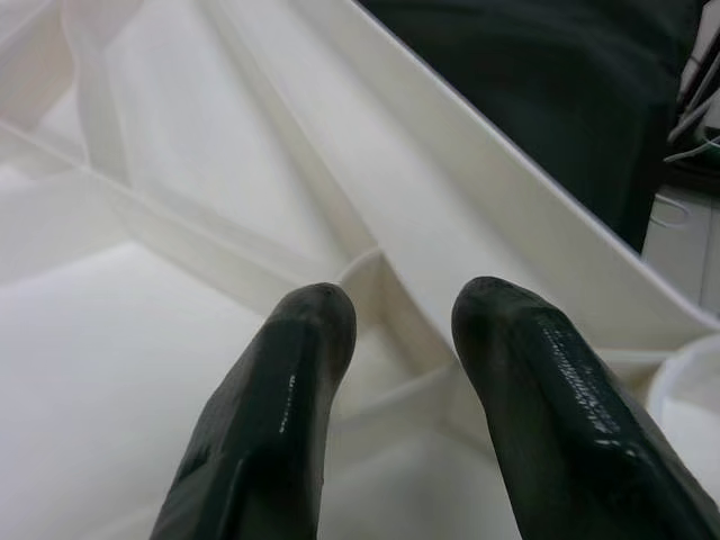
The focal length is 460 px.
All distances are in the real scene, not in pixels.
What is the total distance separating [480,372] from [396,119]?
124 millimetres

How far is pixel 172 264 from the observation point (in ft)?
0.478

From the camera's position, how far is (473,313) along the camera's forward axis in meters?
0.087

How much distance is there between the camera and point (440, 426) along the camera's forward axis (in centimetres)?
10.7

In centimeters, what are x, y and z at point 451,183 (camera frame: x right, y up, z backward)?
(3.0, 3.0, -16.1)

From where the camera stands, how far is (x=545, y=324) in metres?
0.070

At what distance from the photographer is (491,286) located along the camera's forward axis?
9.0 centimetres

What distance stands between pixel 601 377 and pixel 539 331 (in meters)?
0.011

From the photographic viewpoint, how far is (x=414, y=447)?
0.342ft

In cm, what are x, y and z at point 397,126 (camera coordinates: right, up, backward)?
(1.3, 5.5, -17.9)

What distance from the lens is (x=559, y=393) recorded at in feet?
0.200

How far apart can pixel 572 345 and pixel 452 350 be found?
43 millimetres

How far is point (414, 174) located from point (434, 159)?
10mm

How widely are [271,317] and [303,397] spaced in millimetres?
20

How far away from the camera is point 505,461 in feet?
0.249

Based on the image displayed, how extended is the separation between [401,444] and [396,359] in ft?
0.070

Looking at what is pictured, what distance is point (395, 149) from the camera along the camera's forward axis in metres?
0.172

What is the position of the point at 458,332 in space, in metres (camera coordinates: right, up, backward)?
(0.020, -0.014, -0.098)
